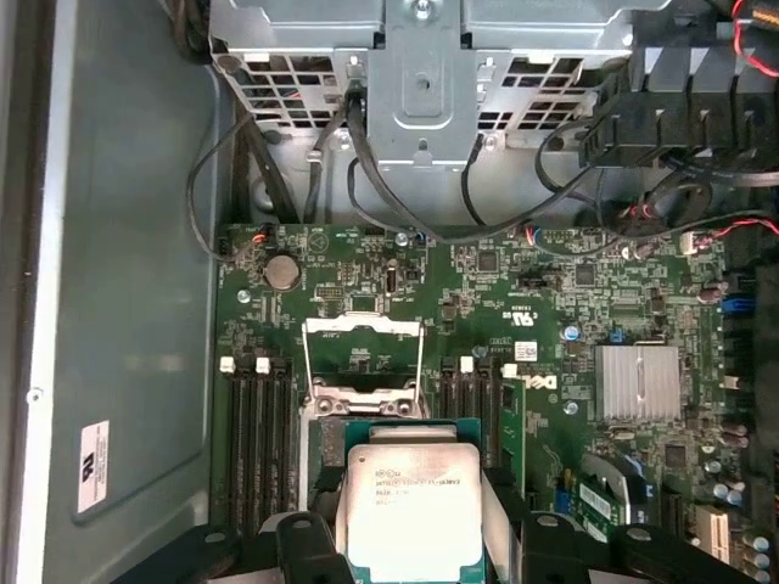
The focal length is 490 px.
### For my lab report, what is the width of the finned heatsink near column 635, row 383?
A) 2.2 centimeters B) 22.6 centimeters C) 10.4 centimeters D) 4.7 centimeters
D

